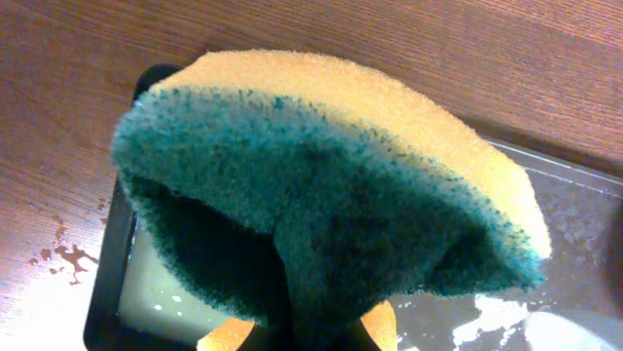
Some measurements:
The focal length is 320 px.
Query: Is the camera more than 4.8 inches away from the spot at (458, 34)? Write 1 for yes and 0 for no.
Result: 1
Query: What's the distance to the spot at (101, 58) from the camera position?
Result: 10.6 inches
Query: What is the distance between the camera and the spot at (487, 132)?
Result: 11.0 inches
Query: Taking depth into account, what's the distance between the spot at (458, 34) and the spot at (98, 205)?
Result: 14.0 inches
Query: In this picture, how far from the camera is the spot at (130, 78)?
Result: 10.7 inches
